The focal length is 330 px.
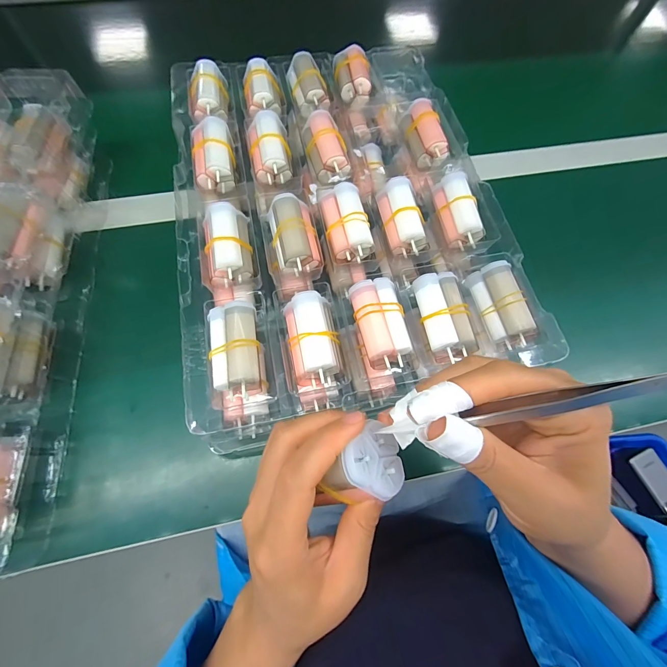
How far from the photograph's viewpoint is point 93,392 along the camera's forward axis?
0.282 m

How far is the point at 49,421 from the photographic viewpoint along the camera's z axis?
0.259m

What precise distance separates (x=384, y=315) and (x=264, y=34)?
138.9cm

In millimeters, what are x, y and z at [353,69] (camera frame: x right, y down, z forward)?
(21, -282, 351)

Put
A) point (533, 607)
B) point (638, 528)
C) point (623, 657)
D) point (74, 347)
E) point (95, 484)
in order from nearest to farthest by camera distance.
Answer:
1. point (623, 657)
2. point (533, 607)
3. point (638, 528)
4. point (95, 484)
5. point (74, 347)

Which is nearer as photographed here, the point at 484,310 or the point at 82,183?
the point at 484,310

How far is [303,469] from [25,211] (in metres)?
0.320

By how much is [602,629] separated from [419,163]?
35.4cm

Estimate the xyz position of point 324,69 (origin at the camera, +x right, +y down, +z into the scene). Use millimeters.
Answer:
(-11, -304, 379)

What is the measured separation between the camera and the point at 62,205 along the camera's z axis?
1.077ft

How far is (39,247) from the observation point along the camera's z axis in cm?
28.1

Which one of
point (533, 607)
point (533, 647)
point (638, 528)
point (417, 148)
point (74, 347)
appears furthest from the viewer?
point (417, 148)

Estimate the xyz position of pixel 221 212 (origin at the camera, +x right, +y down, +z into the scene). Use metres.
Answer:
(-0.091, -0.099, 0.269)

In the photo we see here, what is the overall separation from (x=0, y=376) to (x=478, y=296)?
0.363m

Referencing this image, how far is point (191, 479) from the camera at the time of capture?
256 millimetres

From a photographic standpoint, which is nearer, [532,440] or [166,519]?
[532,440]

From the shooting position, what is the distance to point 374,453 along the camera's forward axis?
0.526 ft

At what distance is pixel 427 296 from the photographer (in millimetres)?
257

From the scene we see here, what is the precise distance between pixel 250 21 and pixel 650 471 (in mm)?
1596

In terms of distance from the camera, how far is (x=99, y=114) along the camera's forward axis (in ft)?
3.194

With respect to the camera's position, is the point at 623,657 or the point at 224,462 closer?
the point at 623,657

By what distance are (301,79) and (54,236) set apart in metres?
0.287

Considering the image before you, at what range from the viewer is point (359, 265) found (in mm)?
305
